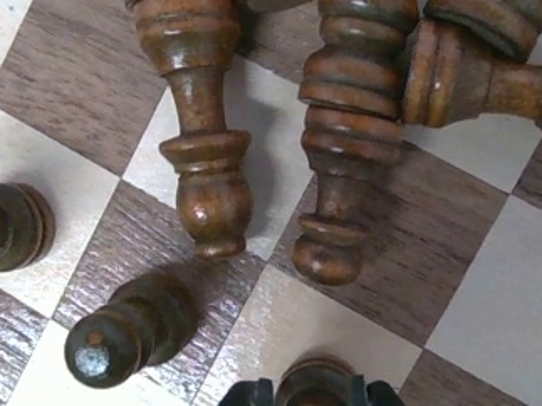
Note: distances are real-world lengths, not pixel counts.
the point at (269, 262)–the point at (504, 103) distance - 4.7cm
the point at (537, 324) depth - 10.8cm
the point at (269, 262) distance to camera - 11.5cm
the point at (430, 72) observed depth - 9.3cm
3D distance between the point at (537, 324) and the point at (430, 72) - 4.7cm
